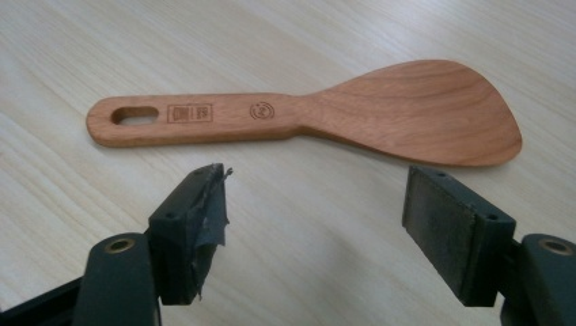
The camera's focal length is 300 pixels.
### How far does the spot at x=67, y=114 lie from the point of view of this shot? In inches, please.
Estimated at 5.5 inches.

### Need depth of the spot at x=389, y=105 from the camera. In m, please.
It's roughly 0.155 metres from the lens.

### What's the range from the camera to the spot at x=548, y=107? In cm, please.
Maybe 19.2 centimetres.

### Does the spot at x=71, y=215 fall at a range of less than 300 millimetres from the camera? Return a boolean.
true

